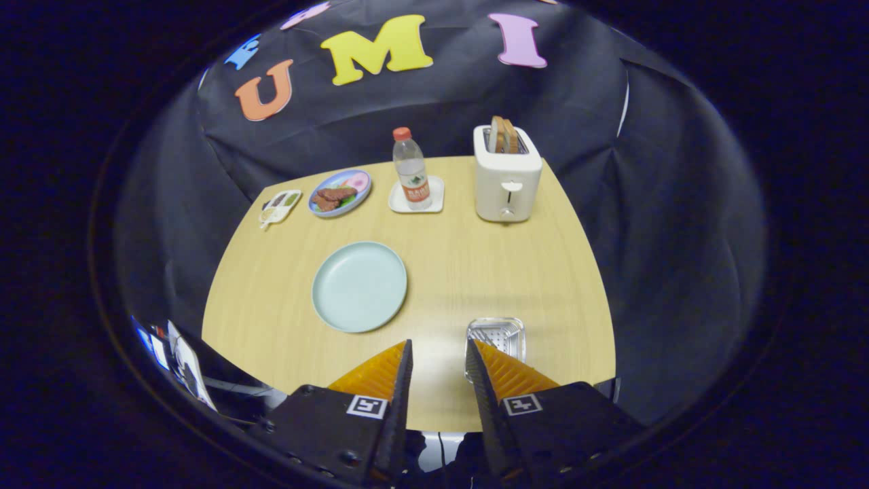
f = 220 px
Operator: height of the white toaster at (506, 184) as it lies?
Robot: About 17.5 cm
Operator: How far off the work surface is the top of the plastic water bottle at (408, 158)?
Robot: About 22.9 cm
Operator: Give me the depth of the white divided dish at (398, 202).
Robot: About 54.9 cm
